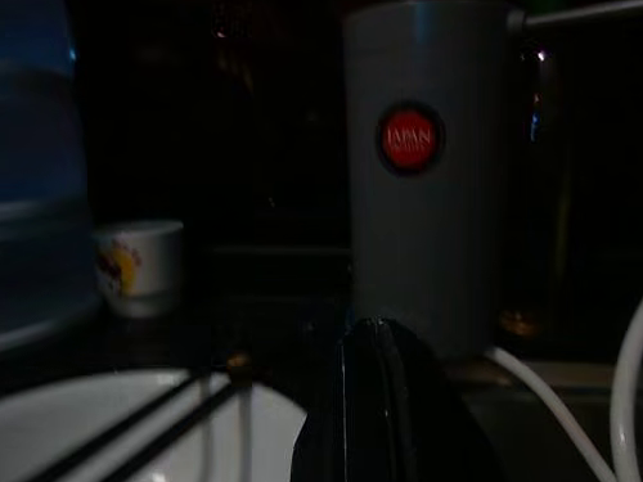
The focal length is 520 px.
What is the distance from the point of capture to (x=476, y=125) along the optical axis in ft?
1.087

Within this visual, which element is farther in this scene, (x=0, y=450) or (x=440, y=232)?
(x=440, y=232)

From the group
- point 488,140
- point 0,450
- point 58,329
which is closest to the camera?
point 0,450

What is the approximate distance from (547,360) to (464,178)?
6.59 inches

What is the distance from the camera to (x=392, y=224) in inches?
13.97

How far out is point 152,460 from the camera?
6.72 inches

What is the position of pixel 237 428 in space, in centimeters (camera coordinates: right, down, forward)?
(-3.3, 7.3, 20.0)

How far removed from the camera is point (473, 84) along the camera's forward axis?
32.5 centimetres

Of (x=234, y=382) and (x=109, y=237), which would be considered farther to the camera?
(x=109, y=237)

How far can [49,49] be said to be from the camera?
0.471 metres

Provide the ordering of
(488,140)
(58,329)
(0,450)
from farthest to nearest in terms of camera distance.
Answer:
(58,329)
(488,140)
(0,450)

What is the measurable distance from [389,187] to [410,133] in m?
0.039

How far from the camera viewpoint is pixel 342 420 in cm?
7.5

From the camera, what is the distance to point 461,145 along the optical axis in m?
0.332

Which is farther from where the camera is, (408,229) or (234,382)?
(408,229)

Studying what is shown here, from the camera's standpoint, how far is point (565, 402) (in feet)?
1.215

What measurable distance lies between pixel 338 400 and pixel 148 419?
5.69 inches

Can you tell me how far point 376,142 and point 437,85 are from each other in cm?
5.3

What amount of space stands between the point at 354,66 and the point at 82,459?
28.8cm

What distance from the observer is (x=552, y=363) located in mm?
392

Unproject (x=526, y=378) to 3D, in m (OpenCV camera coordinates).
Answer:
(0.148, 0.099, 0.368)

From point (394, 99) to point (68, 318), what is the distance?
1.053 ft

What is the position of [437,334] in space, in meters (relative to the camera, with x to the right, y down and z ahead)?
(0.082, 0.066, 0.363)
